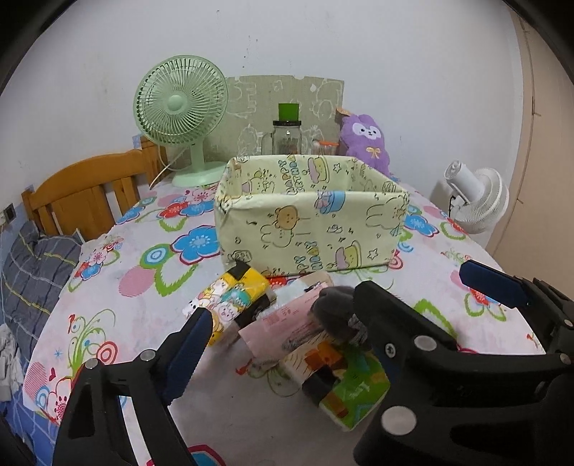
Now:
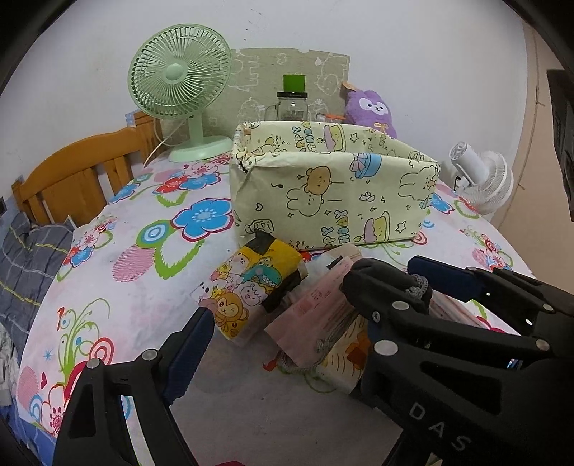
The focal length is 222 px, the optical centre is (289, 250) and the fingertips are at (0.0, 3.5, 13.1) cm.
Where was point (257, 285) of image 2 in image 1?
[232, 305]
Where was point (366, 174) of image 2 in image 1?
[331, 210]
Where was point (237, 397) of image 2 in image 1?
[212, 396]
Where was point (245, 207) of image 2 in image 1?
[226, 240]
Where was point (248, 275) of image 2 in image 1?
[225, 297]
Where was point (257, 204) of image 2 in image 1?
[236, 238]
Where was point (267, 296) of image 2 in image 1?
[238, 314]
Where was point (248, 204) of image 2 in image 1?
[229, 237]
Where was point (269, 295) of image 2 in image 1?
[240, 313]
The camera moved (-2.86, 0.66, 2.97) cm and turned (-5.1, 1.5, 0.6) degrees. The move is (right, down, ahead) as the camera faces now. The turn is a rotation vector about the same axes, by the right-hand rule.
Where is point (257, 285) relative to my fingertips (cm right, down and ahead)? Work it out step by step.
Same point in image 1: (232, 305)
Lens distortion: too large to triangulate
Depth by eye ~ 13.6 cm
Right of the camera = (x - centre x) * depth / focal length = (257 - 289) * 13.6 / 222 = -2.0 cm
Down from the camera = (y - centre y) * depth / focal length = (285 - 250) * 13.6 / 222 = 2.1 cm
From the fingertips = (right, down, depth) - fingertips = (-2.0, 2.1, 13.6) - (0.0, 3.5, 13.1) = (-2.0, -1.4, 0.5) cm
Would the fingertips close on that exact spot? maybe
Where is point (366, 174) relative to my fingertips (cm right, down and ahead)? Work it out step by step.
Same point in image 1: (331, 210)
Lens distortion: too large to triangulate
Depth by eye ~ 16.1 cm
Right of the camera ~ 6.1 cm
Down from the camera ~ -6.0 cm
From the fingertips = (right, down, depth) - fingertips = (6.1, -6.0, 16.1) - (0.0, 3.5, 13.1) = (6.1, -9.5, 3.0) cm
Would the fingertips close on that exact spot? no
